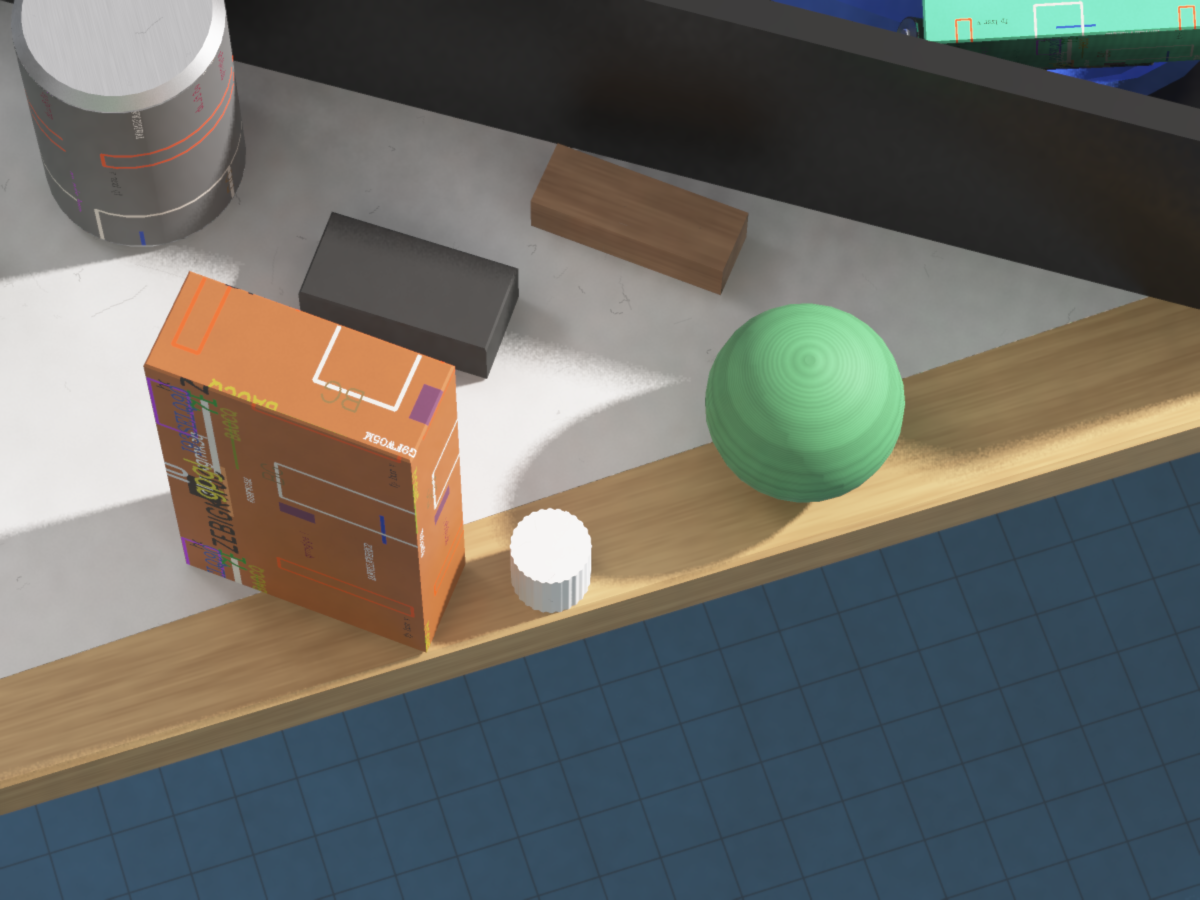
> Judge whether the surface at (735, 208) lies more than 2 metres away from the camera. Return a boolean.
false
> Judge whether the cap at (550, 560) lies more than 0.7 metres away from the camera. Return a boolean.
true
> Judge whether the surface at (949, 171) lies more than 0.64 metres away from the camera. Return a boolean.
true
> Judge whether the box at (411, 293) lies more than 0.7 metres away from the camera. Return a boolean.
true
